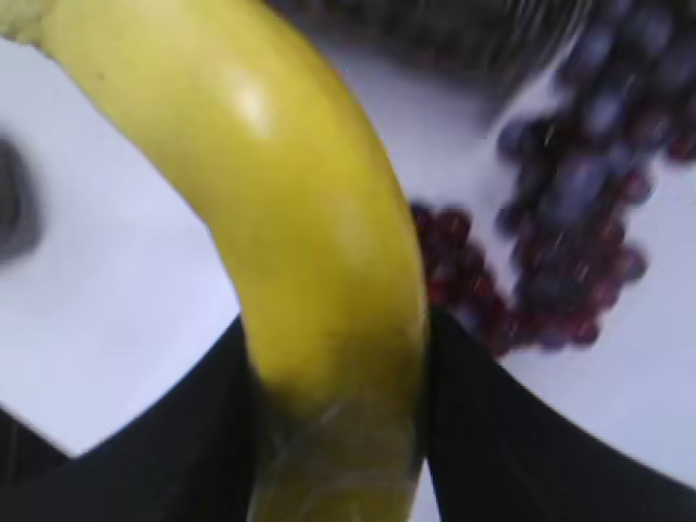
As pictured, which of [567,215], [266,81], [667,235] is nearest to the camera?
[266,81]

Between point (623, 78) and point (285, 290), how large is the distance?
175 millimetres

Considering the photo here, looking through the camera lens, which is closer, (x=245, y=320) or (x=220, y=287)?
(x=245, y=320)

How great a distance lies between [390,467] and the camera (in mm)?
95

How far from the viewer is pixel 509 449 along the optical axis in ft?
0.226

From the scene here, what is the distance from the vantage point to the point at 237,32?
76 mm

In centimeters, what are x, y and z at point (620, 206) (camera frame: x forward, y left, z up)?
(23.5, -11.8, 1.5)

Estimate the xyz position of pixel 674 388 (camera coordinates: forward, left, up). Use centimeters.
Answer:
(30.0, -18.1, -8.2)

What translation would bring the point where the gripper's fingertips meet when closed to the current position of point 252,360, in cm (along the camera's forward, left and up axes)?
(-2.8, 1.6, 0.5)

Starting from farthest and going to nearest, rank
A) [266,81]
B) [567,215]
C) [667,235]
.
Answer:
[667,235]
[567,215]
[266,81]

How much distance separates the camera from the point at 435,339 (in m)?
0.102

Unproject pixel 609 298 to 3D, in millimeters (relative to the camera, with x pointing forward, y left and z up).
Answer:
(237, -114, -25)

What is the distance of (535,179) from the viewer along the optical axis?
235 mm

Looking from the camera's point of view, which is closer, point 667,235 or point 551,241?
point 551,241

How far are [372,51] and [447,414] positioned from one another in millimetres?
191

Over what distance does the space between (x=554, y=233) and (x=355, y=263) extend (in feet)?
0.570

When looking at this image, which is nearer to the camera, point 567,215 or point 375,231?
point 375,231

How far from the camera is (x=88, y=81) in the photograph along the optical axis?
0.081 metres

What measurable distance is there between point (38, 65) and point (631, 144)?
260 mm

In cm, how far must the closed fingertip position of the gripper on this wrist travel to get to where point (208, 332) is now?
18.1

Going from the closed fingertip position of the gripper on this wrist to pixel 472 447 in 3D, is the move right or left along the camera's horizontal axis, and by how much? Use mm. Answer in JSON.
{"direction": "right", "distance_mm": 19}

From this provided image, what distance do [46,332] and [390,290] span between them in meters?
0.265

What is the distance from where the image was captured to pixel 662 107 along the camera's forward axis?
7.82 inches

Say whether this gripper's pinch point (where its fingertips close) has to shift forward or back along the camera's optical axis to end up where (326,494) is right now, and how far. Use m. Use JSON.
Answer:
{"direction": "back", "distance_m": 0.027}

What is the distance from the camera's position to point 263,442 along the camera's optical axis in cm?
9.7

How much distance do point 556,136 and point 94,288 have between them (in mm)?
235

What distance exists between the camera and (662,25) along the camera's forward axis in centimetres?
19.5
